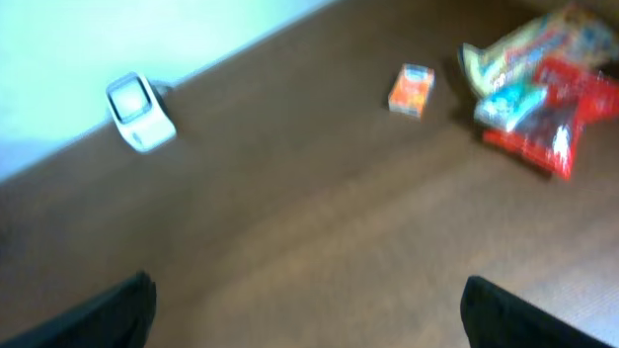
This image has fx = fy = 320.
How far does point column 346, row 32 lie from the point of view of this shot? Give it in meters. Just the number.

0.682

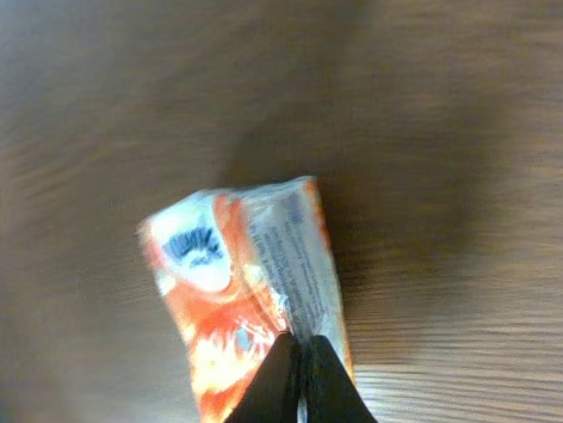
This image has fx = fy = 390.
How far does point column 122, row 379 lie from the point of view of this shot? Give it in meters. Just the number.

0.241

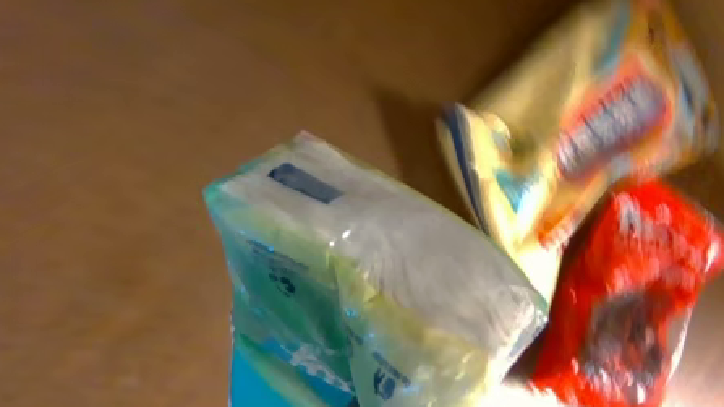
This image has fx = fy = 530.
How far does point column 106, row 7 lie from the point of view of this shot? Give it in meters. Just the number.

0.275

